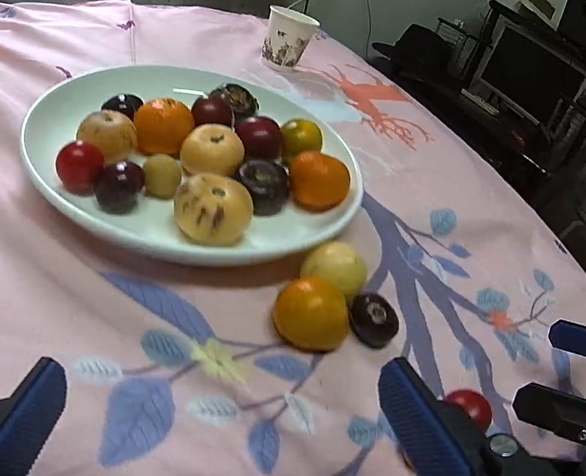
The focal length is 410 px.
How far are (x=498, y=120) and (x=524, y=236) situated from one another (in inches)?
35.57

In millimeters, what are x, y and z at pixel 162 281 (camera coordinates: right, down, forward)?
(-71, 24, 214)

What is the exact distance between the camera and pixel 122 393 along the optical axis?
6.21 inches

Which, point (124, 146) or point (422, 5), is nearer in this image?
point (124, 146)

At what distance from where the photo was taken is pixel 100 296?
18.8 cm

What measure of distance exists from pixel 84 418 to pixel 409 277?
0.23 metres

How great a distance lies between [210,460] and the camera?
0.15m

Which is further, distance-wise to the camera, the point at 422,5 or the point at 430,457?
the point at 422,5

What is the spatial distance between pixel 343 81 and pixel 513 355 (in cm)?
44.3

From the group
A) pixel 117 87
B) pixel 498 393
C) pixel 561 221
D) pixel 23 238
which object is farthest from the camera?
pixel 561 221

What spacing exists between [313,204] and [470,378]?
0.16 meters

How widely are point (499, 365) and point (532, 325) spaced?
73mm

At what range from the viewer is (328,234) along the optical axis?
0.785ft

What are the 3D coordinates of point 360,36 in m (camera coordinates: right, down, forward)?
(0.272, -0.733, 1.352)

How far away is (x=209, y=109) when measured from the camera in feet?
0.99

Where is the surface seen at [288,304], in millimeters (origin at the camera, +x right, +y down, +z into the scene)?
(-2, 33, 202)

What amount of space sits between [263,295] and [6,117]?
26.4cm

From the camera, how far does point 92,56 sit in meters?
0.42

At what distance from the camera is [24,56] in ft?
1.18

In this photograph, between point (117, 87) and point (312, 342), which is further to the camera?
point (117, 87)

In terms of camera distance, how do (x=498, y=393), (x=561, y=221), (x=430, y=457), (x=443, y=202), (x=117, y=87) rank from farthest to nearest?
(x=561, y=221) > (x=443, y=202) > (x=117, y=87) > (x=498, y=393) > (x=430, y=457)

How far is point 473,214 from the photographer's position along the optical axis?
1.256 feet

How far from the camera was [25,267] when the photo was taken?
0.18m
